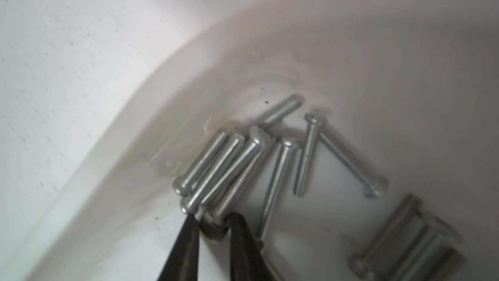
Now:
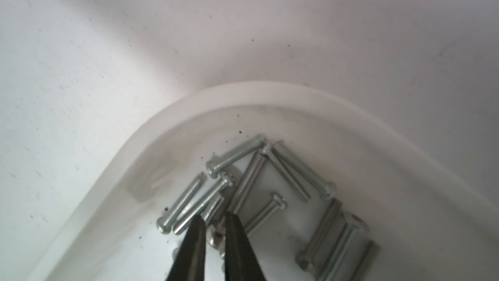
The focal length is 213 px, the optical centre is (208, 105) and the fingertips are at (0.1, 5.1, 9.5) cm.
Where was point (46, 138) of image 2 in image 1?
[56, 100]
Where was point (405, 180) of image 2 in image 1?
out of view
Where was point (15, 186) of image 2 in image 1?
[25, 150]
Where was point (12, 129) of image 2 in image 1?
[21, 88]
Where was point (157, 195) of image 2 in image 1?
[181, 170]
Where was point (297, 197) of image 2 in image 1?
[354, 186]
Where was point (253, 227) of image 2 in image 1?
[293, 219]
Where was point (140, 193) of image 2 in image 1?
[161, 166]
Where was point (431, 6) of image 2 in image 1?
out of view
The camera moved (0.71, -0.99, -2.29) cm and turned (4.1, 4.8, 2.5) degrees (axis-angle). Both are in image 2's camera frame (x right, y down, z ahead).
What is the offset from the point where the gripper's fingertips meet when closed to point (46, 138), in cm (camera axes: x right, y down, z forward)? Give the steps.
In image 1: (56, 100)
Lens distortion: small
With the camera's turn undone = (56, 100) rotated by (-4.1, -4.8, -2.5) degrees = (27, 123)
Shift in x = 27 − 46 = -19 px
Pixels from centre = 27 − 208 = -181 px
Depth = (focal length × move right − pixels from centre × move ahead) ÷ shift = (213 × 0.71 − (-181) × (-2.29)) ÷ (-19) = (151.23 − 414.49) ÷ (-19) = -263.26 ÷ (-19) = 13.9 cm
Right of the camera = (x − centre x) × depth ÷ focal length = (46 − 208) × 13.9 ÷ 213 = -10.6 cm
Down from the camera = (y − centre y) × depth ÷ focal length = (138 − 105) × 13.9 ÷ 213 = 2.2 cm
From the fingertips = (right, down, depth) − fingertips = (-10.6, 2.2, 13.9) − (0.1, 5.1, 9.5) = (-10.7, -2.9, 4.4) cm
Would closing now pinch that exact spot? no
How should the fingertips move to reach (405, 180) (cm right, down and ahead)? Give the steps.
In image 1: out of view, so can't triangulate
Depth by eye ≈ 10.3 cm
Right of the camera ≈ 9.5 cm
Down from the camera ≈ 3.4 cm
From the fingertips = (right, down, depth) − fingertips = (9.5, 3.4, 10.3) − (0.1, 5.1, 9.5) = (9.4, -1.7, 0.8) cm
Would closing now pinch that exact spot? no
